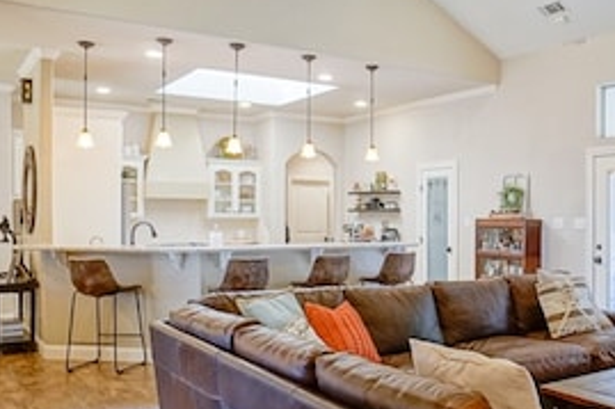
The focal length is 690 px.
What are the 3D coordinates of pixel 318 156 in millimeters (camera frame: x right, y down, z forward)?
(249, -720, 10822)

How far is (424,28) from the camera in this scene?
7.44 m

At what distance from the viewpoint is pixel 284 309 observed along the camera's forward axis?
3779 mm

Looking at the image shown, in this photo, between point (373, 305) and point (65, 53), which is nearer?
point (373, 305)

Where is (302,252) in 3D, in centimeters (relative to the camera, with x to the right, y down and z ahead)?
(0, 51, 728)

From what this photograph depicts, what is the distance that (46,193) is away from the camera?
731 centimetres

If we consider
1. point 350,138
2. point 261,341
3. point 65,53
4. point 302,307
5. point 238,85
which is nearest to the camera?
point 261,341

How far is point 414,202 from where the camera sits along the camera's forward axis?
9.52 m

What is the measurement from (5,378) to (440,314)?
147 inches

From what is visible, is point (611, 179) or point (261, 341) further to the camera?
point (611, 179)

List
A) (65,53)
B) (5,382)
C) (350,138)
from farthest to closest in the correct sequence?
(350,138) → (65,53) → (5,382)

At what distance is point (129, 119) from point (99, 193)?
7.18 ft

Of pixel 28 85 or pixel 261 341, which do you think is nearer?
pixel 261 341

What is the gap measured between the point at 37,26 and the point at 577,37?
195 inches

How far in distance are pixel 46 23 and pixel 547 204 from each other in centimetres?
501

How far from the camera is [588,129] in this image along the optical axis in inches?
267

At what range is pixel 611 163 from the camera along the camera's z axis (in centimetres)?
650

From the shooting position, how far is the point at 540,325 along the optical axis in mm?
4837

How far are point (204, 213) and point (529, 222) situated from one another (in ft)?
16.4

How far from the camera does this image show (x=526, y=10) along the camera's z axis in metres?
6.82

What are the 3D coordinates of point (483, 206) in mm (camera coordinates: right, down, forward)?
(2185, 31, 8232)

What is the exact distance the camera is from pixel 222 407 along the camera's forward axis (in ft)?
10.1

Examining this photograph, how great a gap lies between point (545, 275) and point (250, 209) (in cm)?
627
